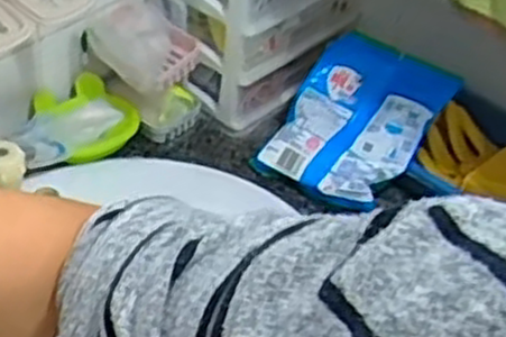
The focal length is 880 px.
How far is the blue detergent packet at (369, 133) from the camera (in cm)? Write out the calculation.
Endpoints: (399, 52), (308, 194)
Physical size ≈ 19.1 cm
Size in pixels = √((399 - 308)² + (194 - 52)²) = 169 px
Depth = focal length · physical size / size in pixels = 880 · 19.1 / 169 = 99.5 cm
